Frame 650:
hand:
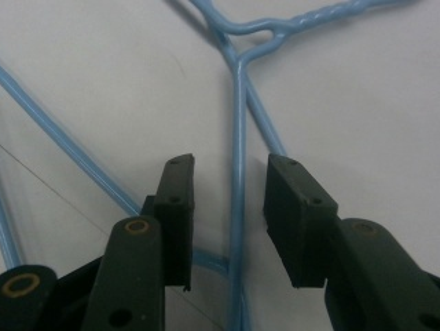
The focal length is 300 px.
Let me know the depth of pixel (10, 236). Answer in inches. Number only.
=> 4.2
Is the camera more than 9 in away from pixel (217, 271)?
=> No
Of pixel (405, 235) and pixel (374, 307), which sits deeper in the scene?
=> pixel (405, 235)
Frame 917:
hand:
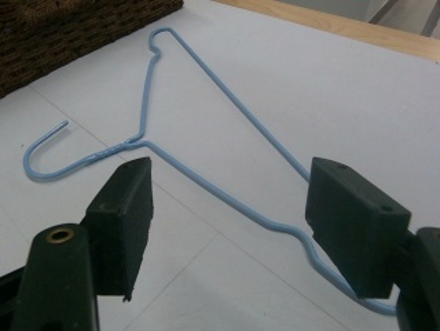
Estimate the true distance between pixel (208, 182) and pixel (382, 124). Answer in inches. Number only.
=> 6.3
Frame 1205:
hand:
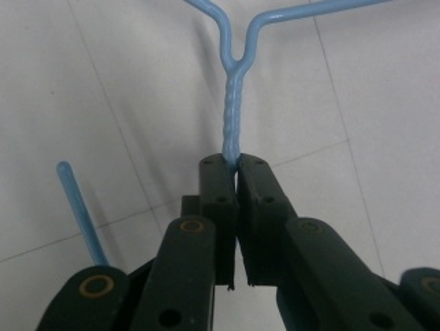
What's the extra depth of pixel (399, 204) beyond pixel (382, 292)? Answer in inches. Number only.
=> 3.6
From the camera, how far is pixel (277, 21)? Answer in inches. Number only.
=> 4.4
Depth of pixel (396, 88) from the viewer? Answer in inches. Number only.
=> 5.2
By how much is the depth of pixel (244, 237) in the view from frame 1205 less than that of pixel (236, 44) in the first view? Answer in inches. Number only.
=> 1.4
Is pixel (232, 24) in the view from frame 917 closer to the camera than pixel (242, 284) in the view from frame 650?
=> No
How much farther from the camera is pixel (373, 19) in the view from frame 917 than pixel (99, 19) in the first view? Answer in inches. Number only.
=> 60.6
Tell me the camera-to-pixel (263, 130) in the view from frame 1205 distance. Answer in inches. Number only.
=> 5.1
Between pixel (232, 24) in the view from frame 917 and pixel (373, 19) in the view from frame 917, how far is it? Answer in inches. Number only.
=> 63.3
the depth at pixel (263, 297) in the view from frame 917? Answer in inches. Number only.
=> 6.8
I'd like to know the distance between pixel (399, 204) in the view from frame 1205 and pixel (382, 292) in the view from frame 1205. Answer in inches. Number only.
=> 4.2
